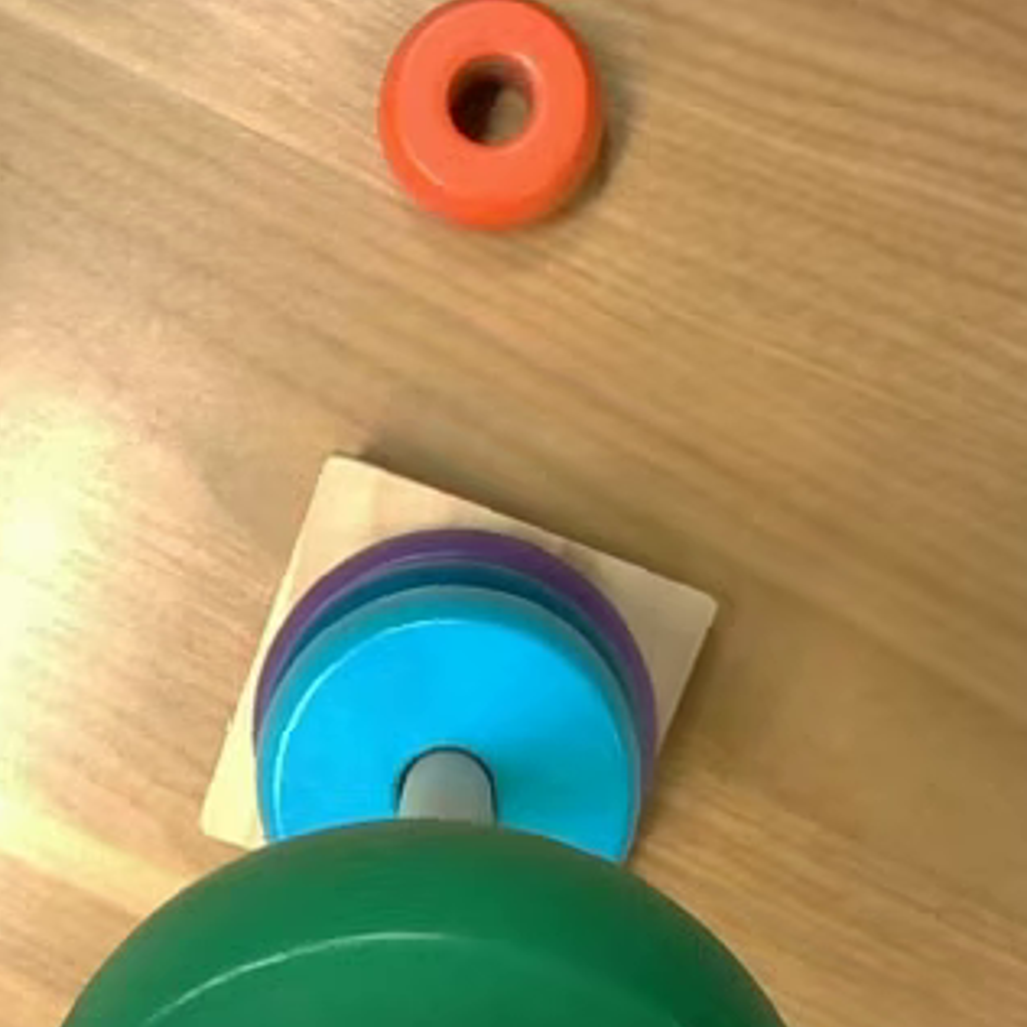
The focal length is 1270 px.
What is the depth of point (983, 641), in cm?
27.0
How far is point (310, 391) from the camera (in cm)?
27.0
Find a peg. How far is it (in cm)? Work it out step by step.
Location: (446, 788)
Endpoints: (402, 781), (493, 789)
Apparent span = √((493 − 402)² + (789 − 781)²) = 91 px
Physical span ≈ 1.4 cm
Distance = focal length × physical span / apparent span = 1270 × 1.4 / 91 = 19.5 cm
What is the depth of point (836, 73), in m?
0.252
